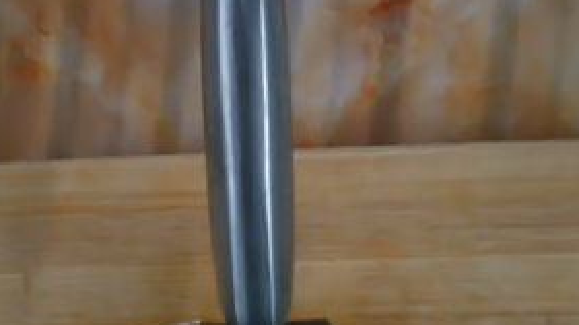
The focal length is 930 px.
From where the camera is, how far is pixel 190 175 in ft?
1.087

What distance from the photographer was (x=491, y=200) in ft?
1.071

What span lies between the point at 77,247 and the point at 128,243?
0.019 meters

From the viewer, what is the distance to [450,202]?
0.327 meters

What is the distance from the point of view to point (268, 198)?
0.161 meters

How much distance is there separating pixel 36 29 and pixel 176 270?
0.352ft

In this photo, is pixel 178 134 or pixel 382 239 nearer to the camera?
pixel 382 239

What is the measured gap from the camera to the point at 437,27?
1.129ft

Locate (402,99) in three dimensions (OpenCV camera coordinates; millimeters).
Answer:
(42, -23, 346)

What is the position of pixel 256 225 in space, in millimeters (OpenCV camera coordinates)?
(-6, 11, 160)

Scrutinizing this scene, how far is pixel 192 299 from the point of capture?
1.093 ft

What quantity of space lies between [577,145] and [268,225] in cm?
19.5

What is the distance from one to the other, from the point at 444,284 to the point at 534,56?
0.296 ft

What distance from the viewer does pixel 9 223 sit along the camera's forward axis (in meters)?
0.335

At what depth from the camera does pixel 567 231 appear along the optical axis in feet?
1.068

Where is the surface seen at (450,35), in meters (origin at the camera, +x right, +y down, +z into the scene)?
(0.060, -0.047, 0.344)

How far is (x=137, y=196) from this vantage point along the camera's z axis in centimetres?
33.2

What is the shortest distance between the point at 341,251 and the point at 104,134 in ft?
0.329

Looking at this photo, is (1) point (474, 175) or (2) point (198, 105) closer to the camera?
(1) point (474, 175)

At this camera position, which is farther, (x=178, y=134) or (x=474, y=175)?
(x=178, y=134)

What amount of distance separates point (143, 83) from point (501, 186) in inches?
5.38
